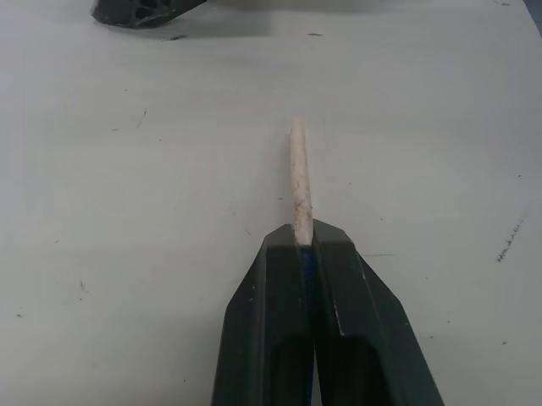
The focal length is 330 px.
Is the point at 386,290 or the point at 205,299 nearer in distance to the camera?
the point at 386,290

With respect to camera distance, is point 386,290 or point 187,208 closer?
point 386,290

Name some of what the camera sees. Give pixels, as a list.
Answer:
- lace (299,181)

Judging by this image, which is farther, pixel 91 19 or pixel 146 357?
pixel 91 19

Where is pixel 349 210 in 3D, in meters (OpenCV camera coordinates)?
(0.025, 0.003, 0.108)

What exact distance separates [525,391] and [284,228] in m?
0.072

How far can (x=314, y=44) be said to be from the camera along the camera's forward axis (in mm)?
154

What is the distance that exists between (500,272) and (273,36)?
0.134 m

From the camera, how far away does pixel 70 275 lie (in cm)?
10.0

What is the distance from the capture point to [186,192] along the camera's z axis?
113mm

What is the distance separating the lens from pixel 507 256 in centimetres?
10.3

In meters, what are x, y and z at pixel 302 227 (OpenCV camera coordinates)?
(0.008, 0.006, 0.086)

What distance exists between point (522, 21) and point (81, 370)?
0.232 m

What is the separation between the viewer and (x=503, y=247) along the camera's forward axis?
0.342 feet

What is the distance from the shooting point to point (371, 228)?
4.13 inches

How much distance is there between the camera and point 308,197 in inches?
3.90

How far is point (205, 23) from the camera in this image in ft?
0.533

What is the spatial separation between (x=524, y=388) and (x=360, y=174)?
0.238 ft
